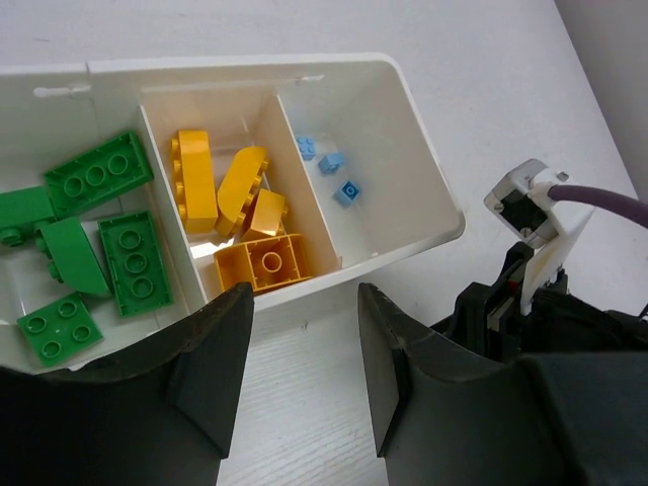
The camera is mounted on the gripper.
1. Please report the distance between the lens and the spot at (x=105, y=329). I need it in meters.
0.243 meters
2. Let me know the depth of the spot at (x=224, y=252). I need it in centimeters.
25.3 centimeters
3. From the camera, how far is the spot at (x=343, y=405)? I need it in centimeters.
29.7 centimeters
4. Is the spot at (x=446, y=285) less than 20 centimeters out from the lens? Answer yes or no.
no
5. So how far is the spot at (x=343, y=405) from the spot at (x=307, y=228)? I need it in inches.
5.4 inches
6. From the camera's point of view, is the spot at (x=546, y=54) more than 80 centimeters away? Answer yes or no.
no
